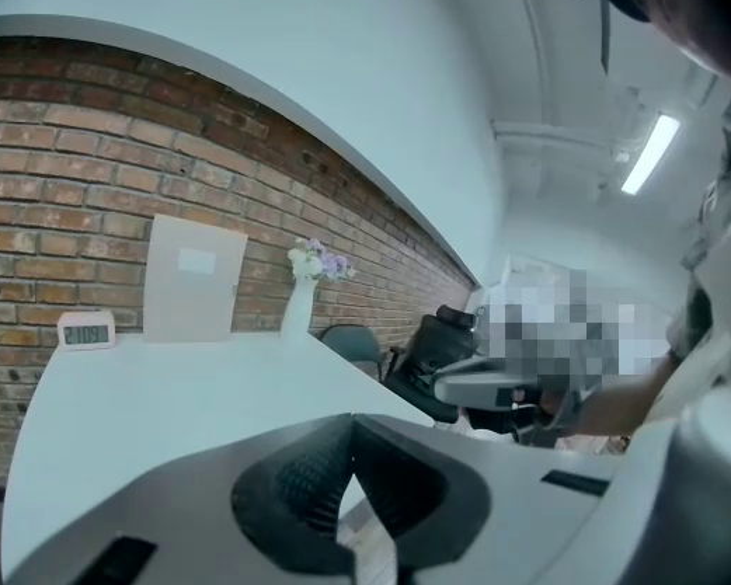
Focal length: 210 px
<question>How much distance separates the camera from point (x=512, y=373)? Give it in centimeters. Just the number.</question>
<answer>18</answer>
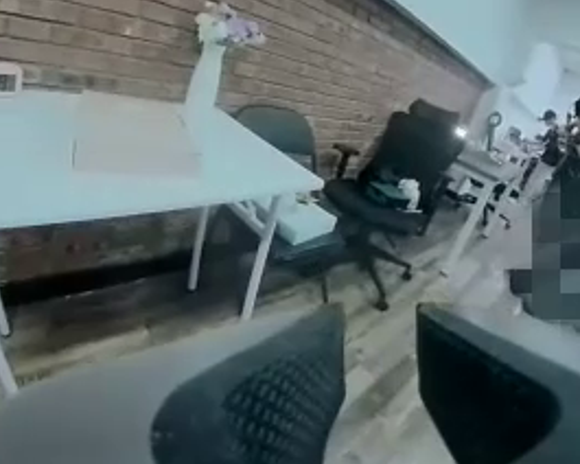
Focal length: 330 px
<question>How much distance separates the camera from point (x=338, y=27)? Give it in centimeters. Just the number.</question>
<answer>132</answer>
